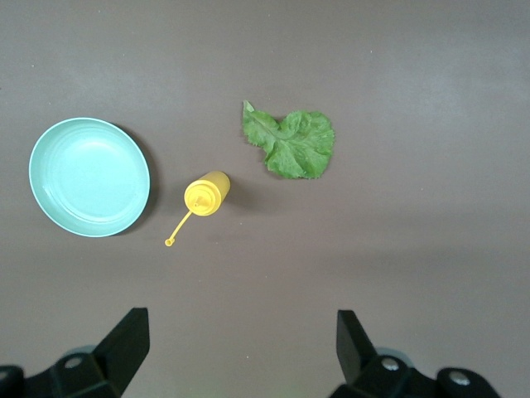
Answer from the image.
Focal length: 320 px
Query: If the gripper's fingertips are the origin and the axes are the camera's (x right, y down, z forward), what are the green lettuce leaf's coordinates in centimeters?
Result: [6.0, -15.2, 36.7]
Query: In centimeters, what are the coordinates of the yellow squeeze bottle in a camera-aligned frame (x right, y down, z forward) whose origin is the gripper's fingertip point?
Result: [-6.7, -6.6, 23.7]
